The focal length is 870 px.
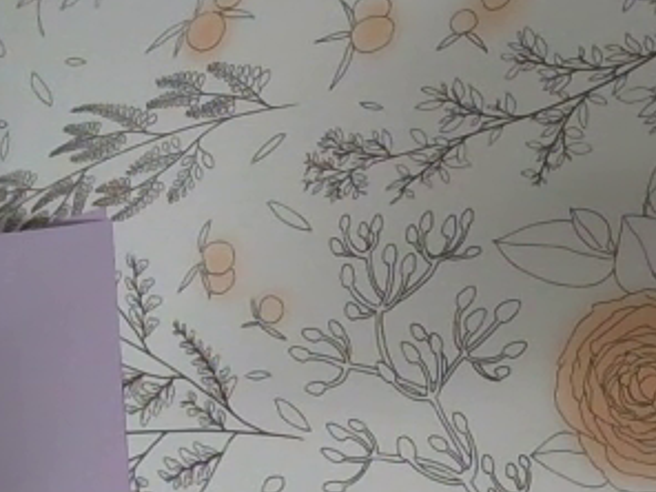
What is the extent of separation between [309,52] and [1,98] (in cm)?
10.0

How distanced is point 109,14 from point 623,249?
155 mm

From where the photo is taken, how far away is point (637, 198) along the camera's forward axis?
0.577 ft

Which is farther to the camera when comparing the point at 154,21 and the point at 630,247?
the point at 154,21

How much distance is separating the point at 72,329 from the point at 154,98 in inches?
2.57

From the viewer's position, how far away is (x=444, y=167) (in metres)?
0.196

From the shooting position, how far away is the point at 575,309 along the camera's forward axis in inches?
6.99

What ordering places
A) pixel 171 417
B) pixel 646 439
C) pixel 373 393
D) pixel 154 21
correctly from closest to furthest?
pixel 646 439 → pixel 373 393 → pixel 171 417 → pixel 154 21

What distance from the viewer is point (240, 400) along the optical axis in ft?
0.686

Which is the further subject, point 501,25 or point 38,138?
point 38,138

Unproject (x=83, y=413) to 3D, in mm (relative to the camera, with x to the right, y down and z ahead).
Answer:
(-64, 44, 229)

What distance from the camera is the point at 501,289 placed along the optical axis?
0.608ft

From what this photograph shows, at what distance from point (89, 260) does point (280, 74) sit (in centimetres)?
7.2

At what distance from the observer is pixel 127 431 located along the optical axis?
22.2cm

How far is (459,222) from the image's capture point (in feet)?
0.631

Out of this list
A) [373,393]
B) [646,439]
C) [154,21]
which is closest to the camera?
[646,439]

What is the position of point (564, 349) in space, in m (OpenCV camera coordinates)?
(0.049, 0.022, 0.177)

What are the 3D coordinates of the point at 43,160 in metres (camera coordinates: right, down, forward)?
(-0.079, -0.023, 0.250)

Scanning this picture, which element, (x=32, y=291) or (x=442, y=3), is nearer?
(x=442, y=3)

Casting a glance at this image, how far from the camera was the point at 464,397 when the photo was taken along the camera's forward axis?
18.5cm

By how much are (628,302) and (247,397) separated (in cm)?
9.2

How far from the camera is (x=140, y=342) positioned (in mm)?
225
